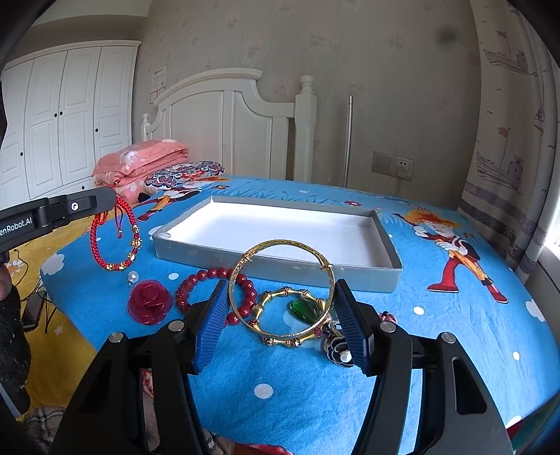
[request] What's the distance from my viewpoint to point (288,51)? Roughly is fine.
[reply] Approximately 78 cm
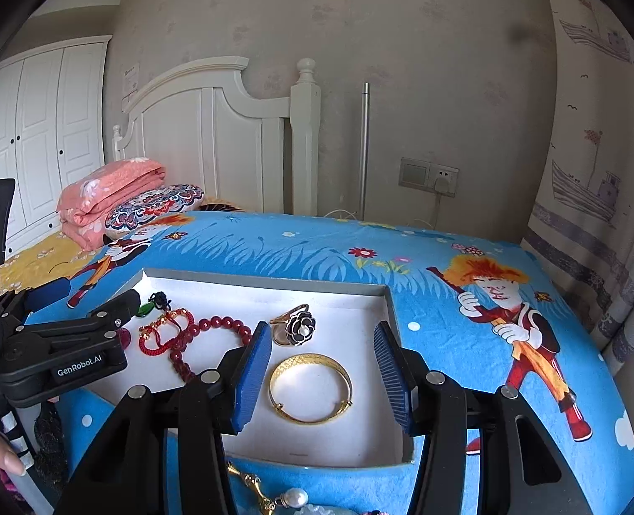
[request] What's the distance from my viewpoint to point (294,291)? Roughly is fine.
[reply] Approximately 26 cm
